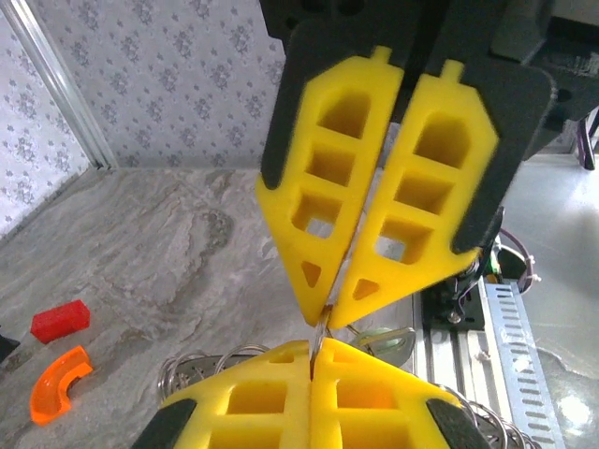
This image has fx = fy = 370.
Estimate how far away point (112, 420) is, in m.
0.395
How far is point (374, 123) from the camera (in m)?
0.080
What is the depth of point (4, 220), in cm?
69.0
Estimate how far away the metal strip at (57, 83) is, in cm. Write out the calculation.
True span ≈ 5.4 cm
Endpoints: (48, 89), (71, 76)
Span in pixels = √((71 - 48)² + (89 - 76)²) = 26 px
Distance = focal length · true span / span in pixels = 370 · 5.4 / 26 = 76.8 cm
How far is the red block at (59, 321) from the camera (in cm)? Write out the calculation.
True span ≈ 3.9 cm
Endpoints: (54, 308), (65, 335)
Span in pixels = √((65 - 54)² + (335 - 308)²) = 29 px
Distance = focal length · true span / span in pixels = 370 · 3.9 / 29 = 49.8 cm
